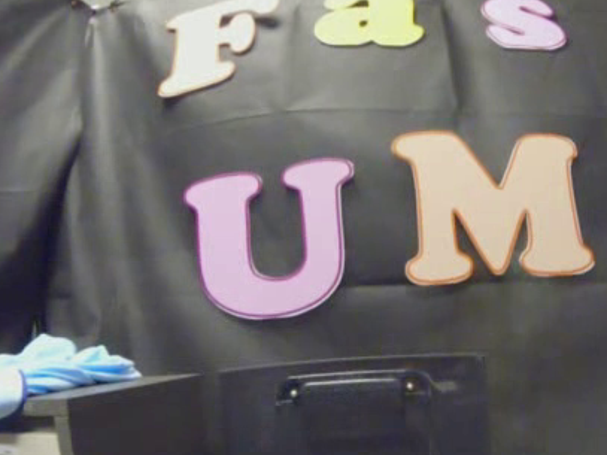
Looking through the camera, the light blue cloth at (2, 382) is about 34.1 centimeters away.
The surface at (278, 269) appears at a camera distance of 84.3 centimeters.
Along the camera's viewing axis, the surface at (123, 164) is 96.6 centimeters out.
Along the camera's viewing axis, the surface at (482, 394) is 53.9 centimeters out.
